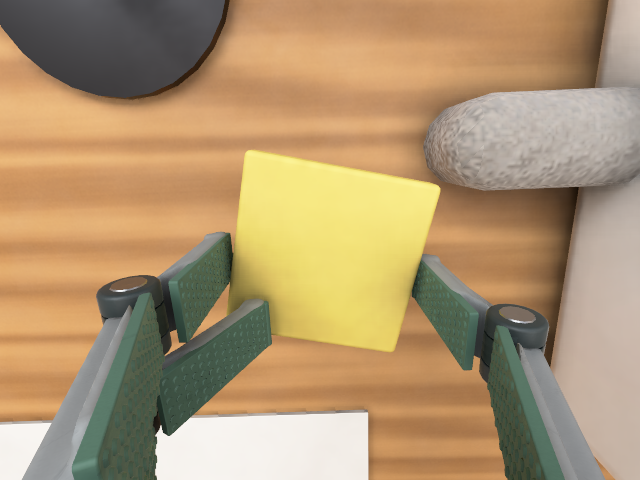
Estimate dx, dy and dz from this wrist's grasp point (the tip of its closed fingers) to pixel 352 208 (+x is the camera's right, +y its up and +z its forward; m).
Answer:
(0.014, 0.044, -0.009)

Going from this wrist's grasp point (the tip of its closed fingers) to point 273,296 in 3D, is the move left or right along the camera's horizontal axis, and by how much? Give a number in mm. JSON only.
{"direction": "left", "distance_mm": 28}

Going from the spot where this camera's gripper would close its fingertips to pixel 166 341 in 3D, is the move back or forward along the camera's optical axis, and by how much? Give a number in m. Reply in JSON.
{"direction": "back", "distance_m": 0.054}

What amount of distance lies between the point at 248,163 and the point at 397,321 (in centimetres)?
11.7

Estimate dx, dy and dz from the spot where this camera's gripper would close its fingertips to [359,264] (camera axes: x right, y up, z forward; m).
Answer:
(0.018, 0.015, 0.000)

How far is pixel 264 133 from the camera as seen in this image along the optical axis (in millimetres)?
284

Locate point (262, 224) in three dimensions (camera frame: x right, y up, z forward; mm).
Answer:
(-29, 8, 167)

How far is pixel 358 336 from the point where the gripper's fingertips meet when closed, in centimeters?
3.6

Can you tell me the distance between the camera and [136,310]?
0.098 m

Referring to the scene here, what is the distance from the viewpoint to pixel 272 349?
0.338 metres

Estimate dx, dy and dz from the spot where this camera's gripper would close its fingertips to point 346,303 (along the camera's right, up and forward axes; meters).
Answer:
(0.012, -0.007, 0.007)

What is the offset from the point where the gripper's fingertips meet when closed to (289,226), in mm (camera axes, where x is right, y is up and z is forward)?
(-18, 35, -7)

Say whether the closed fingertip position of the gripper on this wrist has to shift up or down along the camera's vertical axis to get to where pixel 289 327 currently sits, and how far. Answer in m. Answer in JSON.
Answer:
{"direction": "down", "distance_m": 0.022}

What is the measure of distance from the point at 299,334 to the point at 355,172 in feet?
0.312

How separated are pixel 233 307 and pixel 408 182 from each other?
115 millimetres

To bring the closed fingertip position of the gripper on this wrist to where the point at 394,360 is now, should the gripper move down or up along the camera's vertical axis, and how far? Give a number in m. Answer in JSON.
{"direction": "down", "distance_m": 0.099}

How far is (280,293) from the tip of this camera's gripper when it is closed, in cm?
2.5

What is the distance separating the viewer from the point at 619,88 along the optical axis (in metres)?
0.226

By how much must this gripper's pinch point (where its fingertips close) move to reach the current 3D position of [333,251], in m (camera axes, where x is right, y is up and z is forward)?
(0.004, 0.022, -0.002)

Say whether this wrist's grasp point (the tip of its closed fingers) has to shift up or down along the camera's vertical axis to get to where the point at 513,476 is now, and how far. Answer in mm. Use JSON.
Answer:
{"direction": "down", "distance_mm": 32}
